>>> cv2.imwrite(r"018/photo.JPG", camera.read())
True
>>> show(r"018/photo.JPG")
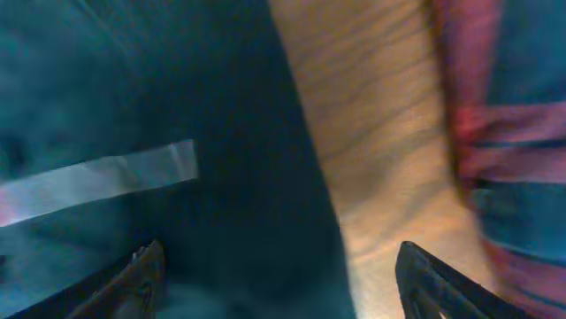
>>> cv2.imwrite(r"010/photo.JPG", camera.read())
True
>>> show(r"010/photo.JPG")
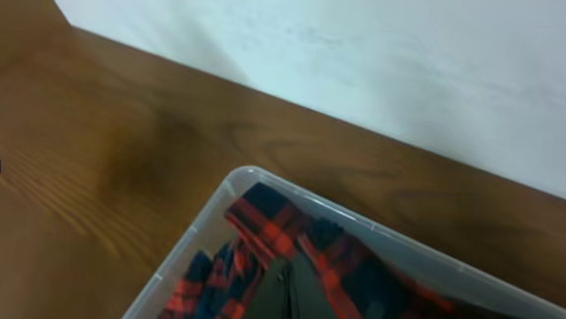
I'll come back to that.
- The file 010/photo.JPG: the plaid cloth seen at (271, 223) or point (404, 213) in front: plaid cloth seen at (271, 223)
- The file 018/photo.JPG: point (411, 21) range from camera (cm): 12.6
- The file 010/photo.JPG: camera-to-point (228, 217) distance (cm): 29.0
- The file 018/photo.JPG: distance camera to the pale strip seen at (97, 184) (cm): 12.1
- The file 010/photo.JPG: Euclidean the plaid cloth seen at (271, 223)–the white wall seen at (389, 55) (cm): 26.6
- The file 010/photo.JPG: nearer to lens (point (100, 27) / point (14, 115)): point (14, 115)
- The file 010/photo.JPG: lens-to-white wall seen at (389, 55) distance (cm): 40.0
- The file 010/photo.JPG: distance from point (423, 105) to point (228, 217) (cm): 31.0
